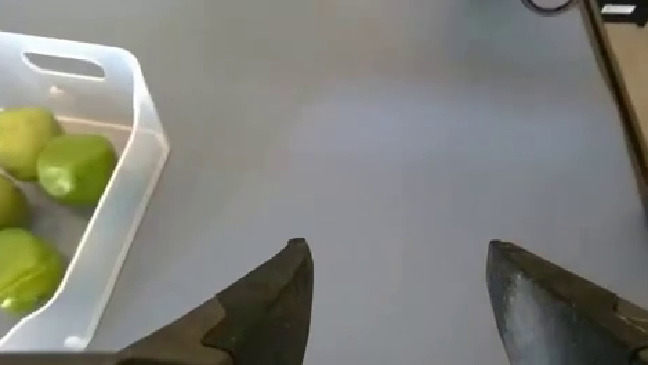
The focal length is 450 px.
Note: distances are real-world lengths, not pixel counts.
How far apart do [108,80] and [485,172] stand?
28.2 centimetres

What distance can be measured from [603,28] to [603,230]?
0.219 meters

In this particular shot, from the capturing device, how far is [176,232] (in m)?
0.326

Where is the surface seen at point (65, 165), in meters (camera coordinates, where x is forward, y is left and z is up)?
(0.302, 0.166, 0.011)

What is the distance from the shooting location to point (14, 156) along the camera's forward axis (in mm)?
314

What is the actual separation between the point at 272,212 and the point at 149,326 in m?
0.109

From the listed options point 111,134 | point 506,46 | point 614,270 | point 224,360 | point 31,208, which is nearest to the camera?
point 224,360

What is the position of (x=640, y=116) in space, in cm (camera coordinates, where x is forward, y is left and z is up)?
(35.5, -26.9, 5.6)

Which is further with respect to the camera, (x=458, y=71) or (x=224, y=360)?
(x=458, y=71)

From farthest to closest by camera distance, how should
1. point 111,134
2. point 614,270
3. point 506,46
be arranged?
point 506,46, point 111,134, point 614,270

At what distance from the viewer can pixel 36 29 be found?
16.71 inches

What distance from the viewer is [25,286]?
0.899 feet

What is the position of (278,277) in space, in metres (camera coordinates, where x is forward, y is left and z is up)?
(0.085, 0.008, -0.018)

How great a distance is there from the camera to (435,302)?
11.59 inches

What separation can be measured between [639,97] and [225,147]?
1.163 feet

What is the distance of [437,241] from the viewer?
1.029ft

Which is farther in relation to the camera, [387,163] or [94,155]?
[387,163]

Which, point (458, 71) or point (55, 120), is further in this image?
point (458, 71)

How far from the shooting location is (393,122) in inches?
14.28

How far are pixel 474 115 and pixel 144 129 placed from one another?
0.252 meters

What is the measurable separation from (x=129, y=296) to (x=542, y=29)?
0.415 meters

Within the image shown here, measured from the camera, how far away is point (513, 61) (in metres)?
0.389

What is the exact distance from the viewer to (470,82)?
380 millimetres
